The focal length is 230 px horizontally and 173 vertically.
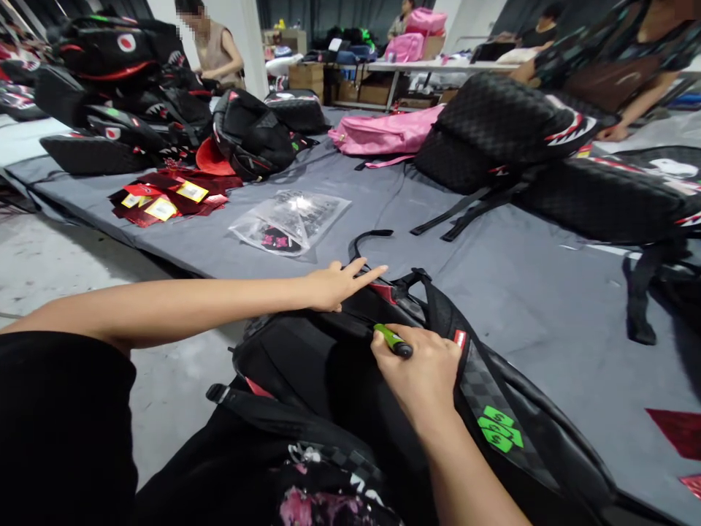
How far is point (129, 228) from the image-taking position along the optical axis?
23.53 inches

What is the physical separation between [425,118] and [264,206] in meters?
0.903

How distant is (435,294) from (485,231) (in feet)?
1.499

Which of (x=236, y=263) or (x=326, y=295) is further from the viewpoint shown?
(x=236, y=263)

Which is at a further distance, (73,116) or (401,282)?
(73,116)

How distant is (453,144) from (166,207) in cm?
91.7

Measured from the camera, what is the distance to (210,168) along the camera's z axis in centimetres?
84.1

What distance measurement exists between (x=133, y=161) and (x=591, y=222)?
5.043 feet

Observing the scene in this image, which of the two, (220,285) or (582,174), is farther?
(582,174)

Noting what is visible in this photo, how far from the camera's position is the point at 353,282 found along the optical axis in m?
0.348

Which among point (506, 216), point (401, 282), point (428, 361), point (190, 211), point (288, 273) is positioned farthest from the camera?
point (506, 216)

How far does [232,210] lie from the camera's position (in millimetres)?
700

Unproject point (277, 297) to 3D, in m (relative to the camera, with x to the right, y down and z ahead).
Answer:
(-0.080, 0.050, 0.241)

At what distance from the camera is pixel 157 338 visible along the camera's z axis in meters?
0.172

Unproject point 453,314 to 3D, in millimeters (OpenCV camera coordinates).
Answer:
(141, 98, 369)

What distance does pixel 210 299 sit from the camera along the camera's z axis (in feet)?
0.648

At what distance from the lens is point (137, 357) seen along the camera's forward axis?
964mm

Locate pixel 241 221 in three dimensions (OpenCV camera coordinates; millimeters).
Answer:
(-278, -140, 545)

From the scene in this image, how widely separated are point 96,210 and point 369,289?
0.962 m

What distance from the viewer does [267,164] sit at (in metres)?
0.794

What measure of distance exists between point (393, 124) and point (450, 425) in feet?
4.123

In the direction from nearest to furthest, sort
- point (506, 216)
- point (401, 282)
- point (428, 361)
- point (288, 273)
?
point (428, 361) → point (401, 282) → point (288, 273) → point (506, 216)

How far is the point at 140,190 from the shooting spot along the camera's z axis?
0.583 metres
